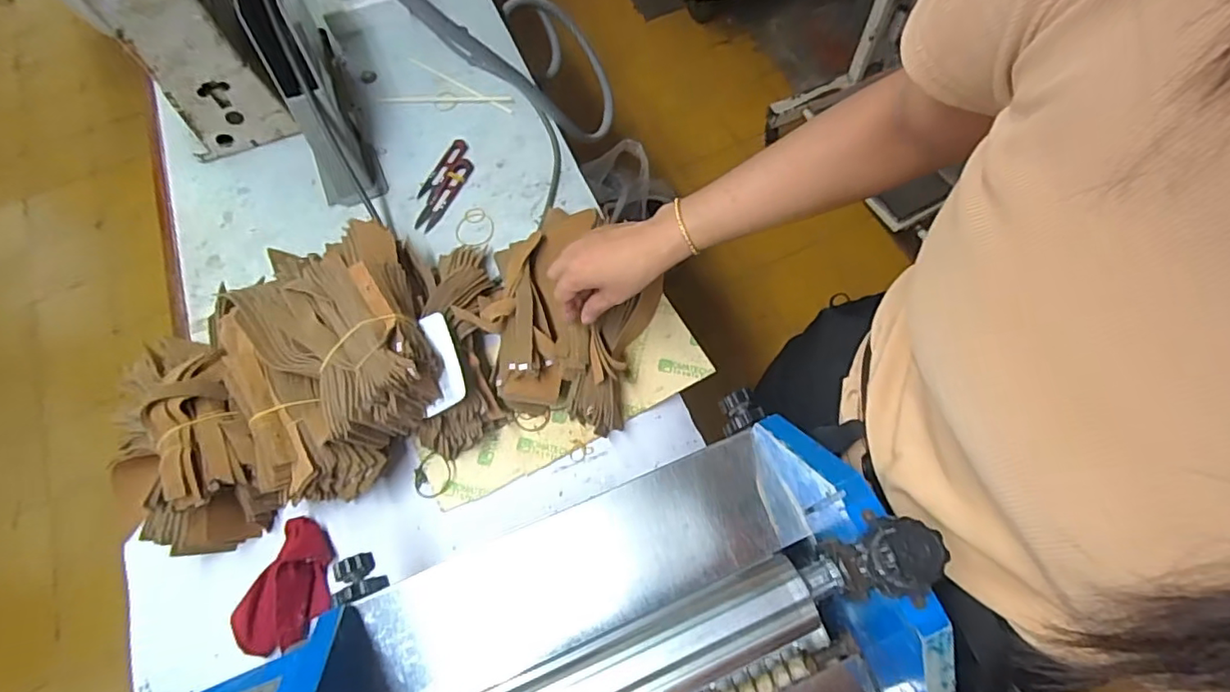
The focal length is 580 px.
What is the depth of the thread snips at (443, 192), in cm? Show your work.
Opposite edges: (469, 146), (414, 227)
Physical span ~ 12.7 cm
Apparent span = sqrt((469 - 414)**2 + (227 - 146)**2) = 98 px
Distance from the camera = focal length * physical span / apparent span = 580 * 12.7 / 98 = 75.2 cm
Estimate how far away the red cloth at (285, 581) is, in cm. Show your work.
Opposite edges: (321, 526), (246, 654)
Physical span ~ 14.0 cm
Apparent span = sqrt((321 - 246)**2 + (654 - 526)**2) = 148 px
Distance from the camera = focal length * physical span / apparent span = 580 * 14.0 / 148 = 54.9 cm
